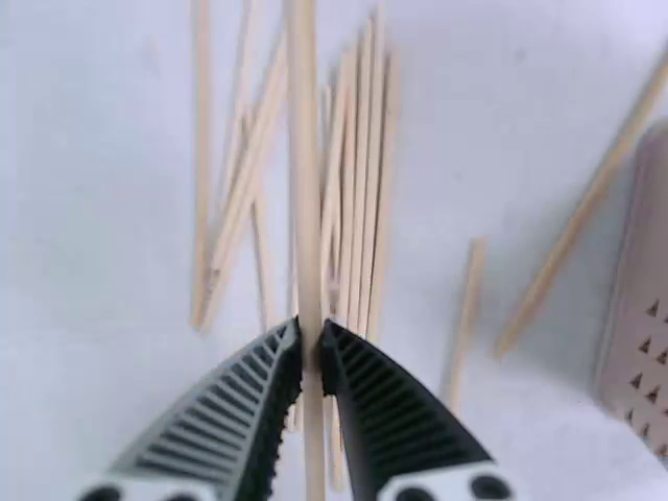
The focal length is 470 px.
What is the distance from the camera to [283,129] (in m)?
0.260

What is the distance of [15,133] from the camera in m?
0.295

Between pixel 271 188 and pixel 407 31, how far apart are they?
0.354 feet

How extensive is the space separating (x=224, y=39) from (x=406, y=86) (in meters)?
0.104

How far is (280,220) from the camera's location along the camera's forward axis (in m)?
0.269

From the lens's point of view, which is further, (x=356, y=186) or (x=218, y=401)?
(x=356, y=186)

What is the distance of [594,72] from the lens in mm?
224

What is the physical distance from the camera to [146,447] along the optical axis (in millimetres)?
85

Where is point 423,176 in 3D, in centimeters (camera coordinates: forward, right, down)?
(24.7, 4.6, -4.0)

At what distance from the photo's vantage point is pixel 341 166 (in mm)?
258

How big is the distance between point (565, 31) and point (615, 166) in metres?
0.068

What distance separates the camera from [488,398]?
0.833 ft

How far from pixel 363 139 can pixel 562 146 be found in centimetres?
9.8

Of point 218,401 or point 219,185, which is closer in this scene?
point 218,401

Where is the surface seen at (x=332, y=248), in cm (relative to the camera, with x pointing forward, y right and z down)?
(26.2, -0.2, -0.2)

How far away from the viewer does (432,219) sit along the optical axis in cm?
25.0

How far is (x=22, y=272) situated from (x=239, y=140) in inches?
6.81

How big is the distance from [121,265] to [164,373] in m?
0.072

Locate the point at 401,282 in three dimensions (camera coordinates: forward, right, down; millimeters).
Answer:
(256, 36, 16)

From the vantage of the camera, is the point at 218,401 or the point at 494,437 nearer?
the point at 218,401

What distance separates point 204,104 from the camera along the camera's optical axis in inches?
10.52
